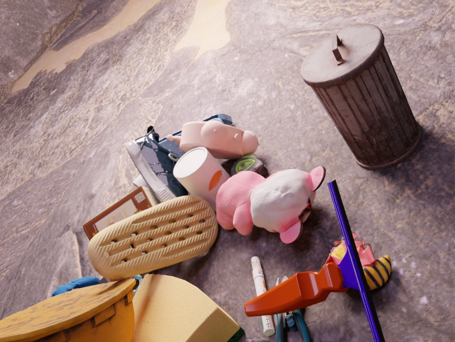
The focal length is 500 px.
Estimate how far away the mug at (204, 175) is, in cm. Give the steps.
Opposite edges: (174, 165), (215, 208)
Real span parallel to the image plane ~ 11.6 cm
Span in pixels = sqrt((215 - 174)**2 + (208 - 165)**2) = 59 px
Depth = focal length * real span / span in pixels = 500 * 11.6 / 59 = 98.3 cm
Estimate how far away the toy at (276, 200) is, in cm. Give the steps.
Opposite edges: (215, 202), (313, 202)
Real span parallel to the image plane ~ 16.7 cm
Span in pixels = 313 - 215 = 98 px
Depth = focal length * real span / span in pixels = 500 * 16.7 / 98 = 85.2 cm
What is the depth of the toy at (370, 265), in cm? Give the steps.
Opposite edges: (333, 243), (390, 277)
Real span parallel to the image plane ~ 9.1 cm
Span in pixels = sqrt((390 - 333)**2 + (277 - 243)**2) = 66 px
Depth = focal length * real span / span in pixels = 500 * 9.1 / 66 = 68.9 cm
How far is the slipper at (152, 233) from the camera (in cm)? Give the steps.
Opposite edges: (89, 260), (215, 217)
Real span parallel to the image plane ~ 23.1 cm
Span in pixels = sqrt((215 - 89)**2 + (260 - 217)**2) = 133 px
Depth = focal length * real span / span in pixels = 500 * 23.1 / 133 = 86.8 cm
